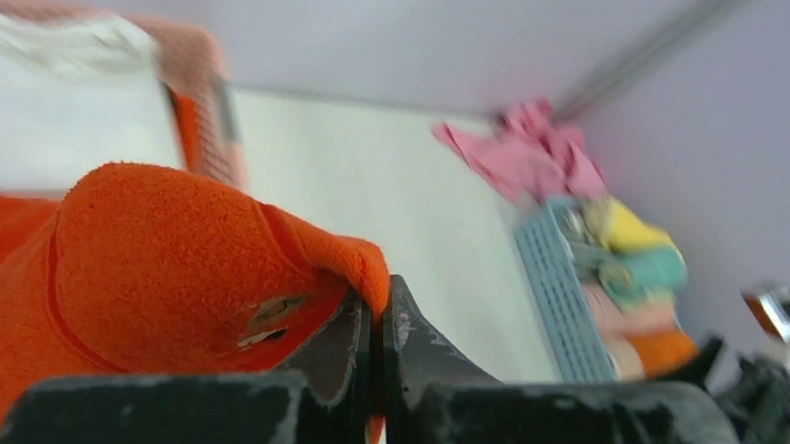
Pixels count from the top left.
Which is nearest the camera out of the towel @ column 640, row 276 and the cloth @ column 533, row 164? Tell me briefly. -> The closer one is the towel.
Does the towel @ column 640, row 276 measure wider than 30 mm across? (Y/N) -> Y
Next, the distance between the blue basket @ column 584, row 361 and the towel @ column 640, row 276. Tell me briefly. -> Looks like 144 mm.
